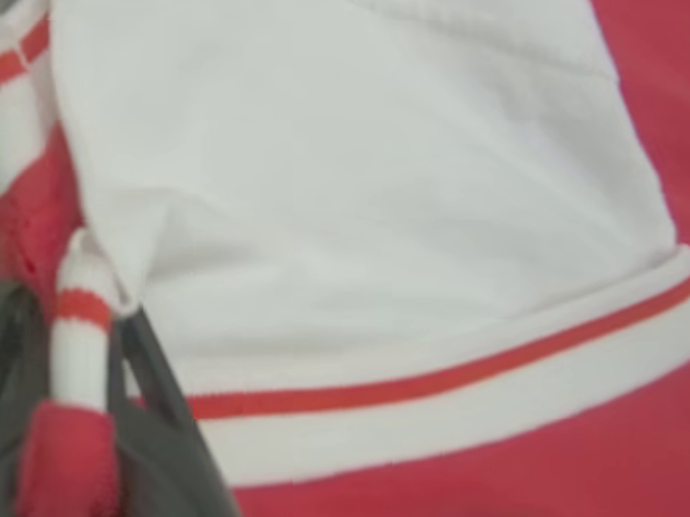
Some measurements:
Which one is less deep in the scene, point (502, 133) or point (282, 98)? Return JSON. -> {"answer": "point (282, 98)"}
Is point (388, 274) or point (684, 449) the nearer one? Return JSON. -> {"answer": "point (388, 274)"}
Estimate depth: point (455, 170). Answer in centimetres. Return JSON. -> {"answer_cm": 16.2}
Between point (282, 98) and point (628, 480), what's the distance? Answer in centimetres. Return JSON. -> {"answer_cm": 10.2}
